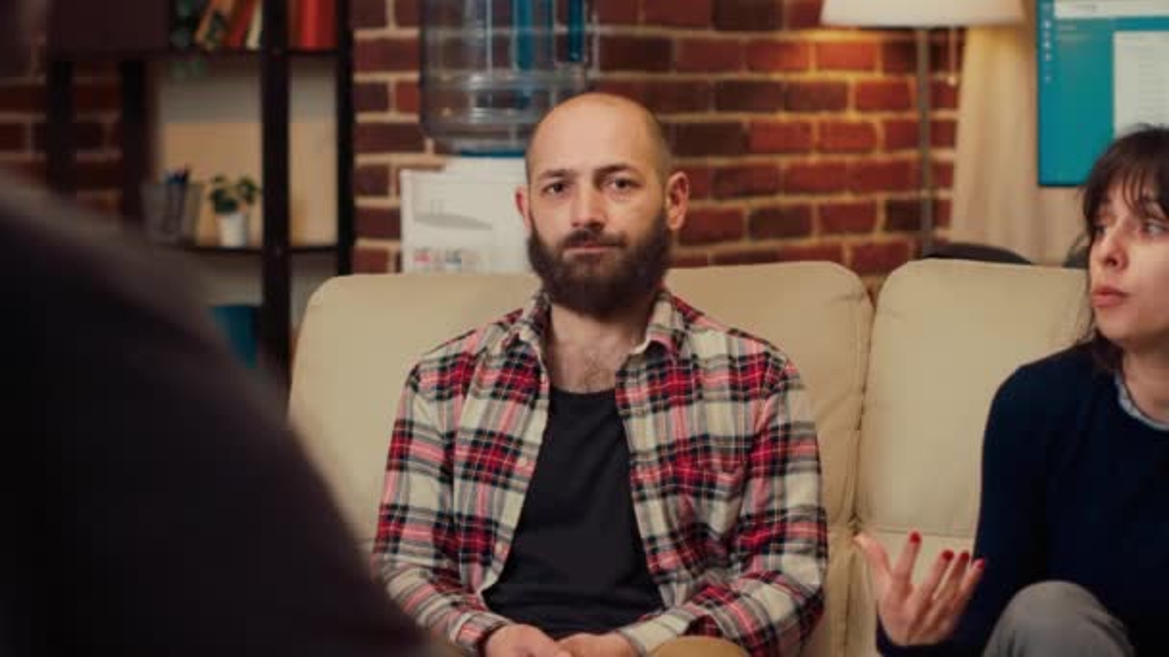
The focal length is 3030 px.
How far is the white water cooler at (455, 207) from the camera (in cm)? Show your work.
Edges: (400, 223), (523, 223)
Physical size: about 20.3 cm
Size in pixels = 523 - 400 = 123 px
Depth = focal length * physical size / size in pixels = 3030 * 20.3 / 123 = 500.1 cm
